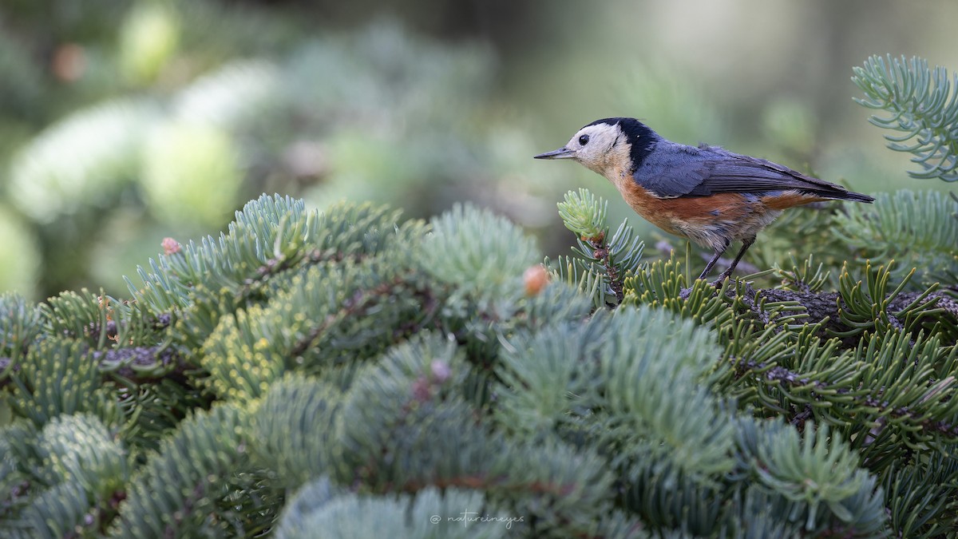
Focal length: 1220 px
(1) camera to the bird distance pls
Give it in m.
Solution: 0.45
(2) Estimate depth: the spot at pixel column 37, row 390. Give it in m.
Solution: 0.26
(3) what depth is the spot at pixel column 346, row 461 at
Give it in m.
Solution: 0.24
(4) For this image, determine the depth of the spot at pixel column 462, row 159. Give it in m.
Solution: 0.54
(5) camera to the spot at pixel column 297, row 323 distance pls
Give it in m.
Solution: 0.25
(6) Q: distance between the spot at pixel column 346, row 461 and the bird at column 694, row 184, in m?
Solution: 0.24
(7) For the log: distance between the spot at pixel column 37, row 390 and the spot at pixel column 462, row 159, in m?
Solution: 0.30
